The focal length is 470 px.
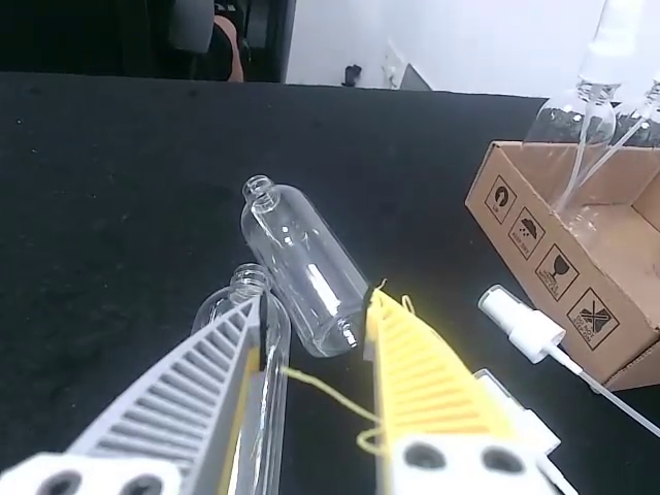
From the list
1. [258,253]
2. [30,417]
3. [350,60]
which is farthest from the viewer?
[350,60]

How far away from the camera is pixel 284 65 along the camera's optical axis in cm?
171.5

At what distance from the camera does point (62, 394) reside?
0.646ft

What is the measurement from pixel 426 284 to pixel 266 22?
1580 millimetres

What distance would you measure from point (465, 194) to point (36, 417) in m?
0.297

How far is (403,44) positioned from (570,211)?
1.313 m

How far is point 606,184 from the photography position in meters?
0.334

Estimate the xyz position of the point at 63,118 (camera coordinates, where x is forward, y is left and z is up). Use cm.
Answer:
(33.3, 17.9, 8.8)

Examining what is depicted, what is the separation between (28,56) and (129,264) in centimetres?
47.7

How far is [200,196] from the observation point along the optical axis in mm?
300

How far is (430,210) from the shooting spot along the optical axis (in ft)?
1.087

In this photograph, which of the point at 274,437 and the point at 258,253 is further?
the point at 258,253

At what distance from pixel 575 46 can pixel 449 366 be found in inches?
40.07

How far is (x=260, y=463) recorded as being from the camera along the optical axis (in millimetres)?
176

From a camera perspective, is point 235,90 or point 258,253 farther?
point 235,90

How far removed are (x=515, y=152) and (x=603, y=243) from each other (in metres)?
0.101

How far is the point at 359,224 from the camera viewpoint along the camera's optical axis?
0.308m

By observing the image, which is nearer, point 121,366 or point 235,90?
point 121,366

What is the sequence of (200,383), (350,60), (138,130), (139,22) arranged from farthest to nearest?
(350,60) > (139,22) > (138,130) > (200,383)

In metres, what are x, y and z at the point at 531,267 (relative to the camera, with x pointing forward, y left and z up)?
(0.282, -0.128, -0.015)

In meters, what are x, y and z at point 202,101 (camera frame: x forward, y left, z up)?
(0.381, 0.093, 0.115)

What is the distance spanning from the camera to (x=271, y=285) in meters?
0.239

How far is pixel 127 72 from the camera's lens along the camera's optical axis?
627 millimetres
